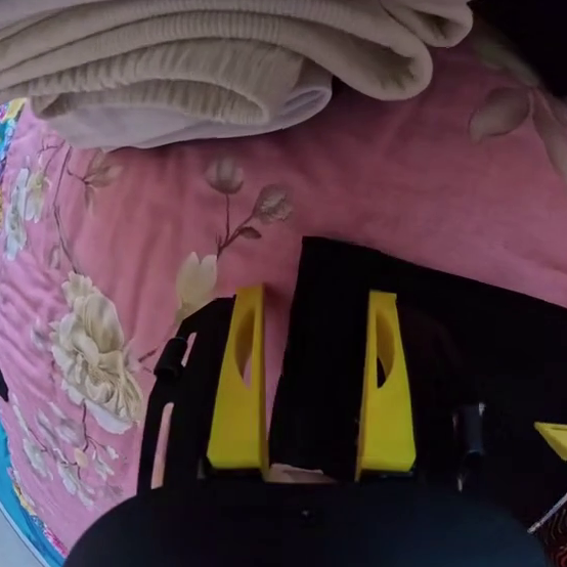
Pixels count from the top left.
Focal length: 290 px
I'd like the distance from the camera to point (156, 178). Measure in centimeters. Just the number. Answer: 27.2
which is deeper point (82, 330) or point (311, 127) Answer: point (82, 330)
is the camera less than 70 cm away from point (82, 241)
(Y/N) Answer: Y
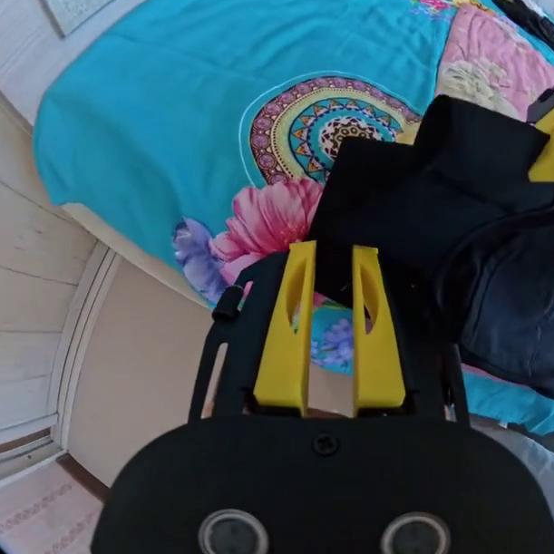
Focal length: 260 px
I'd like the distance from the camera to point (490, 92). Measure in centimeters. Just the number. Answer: 29.0
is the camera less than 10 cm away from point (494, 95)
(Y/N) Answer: N
